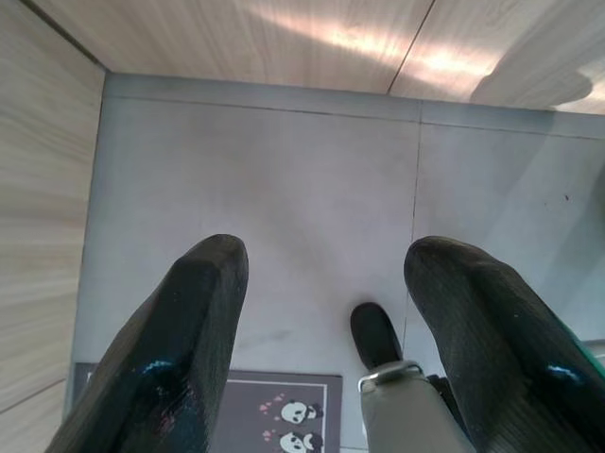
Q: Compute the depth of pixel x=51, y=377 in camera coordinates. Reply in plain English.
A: Along the camera's viewing axis, pixel x=51, y=377 is 60.6 cm out.
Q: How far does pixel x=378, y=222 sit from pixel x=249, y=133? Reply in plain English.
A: The actual distance between pixel x=249, y=133 and pixel x=378, y=222 is close to 27.7 cm.
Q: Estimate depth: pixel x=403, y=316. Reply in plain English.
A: Seen from the camera, pixel x=403, y=316 lies at a depth of 66.4 cm.
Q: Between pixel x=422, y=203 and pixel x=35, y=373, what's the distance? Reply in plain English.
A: Going straight from pixel x=422, y=203 to pixel x=35, y=373 covers 67.0 cm.
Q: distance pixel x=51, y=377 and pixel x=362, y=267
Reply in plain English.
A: The vector from pixel x=51, y=377 to pixel x=362, y=267 has a length of 53.5 cm.
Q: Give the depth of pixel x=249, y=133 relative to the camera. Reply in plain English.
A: Measured from the camera, pixel x=249, y=133 is 67.5 cm away.
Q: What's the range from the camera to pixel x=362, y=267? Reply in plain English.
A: In this image, the depth of pixel x=362, y=267 is roughly 66.8 cm.
